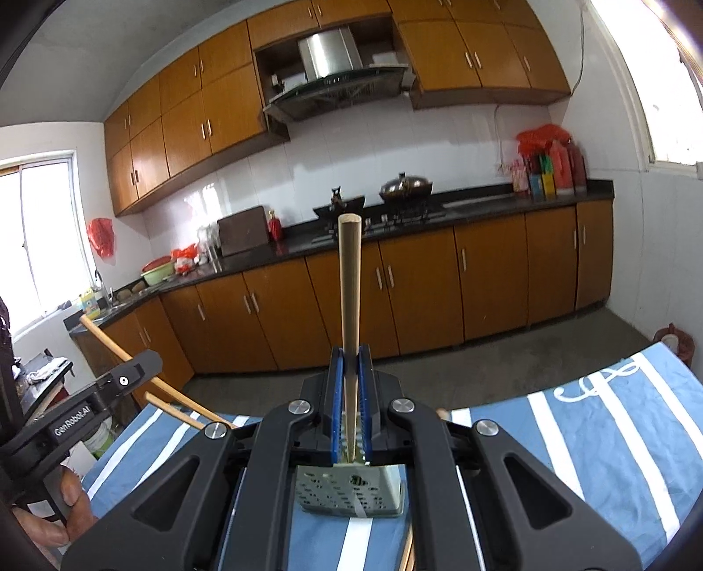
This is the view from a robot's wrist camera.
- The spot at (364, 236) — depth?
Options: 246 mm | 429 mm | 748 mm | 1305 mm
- 1305 mm
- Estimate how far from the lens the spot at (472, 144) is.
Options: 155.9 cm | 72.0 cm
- 155.9 cm
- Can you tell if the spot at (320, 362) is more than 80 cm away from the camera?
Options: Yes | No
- Yes
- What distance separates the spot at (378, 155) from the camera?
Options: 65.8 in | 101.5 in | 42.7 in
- 65.8 in
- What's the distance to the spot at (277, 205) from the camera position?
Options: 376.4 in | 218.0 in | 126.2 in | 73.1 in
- 73.1 in
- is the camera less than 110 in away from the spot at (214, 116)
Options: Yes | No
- Yes
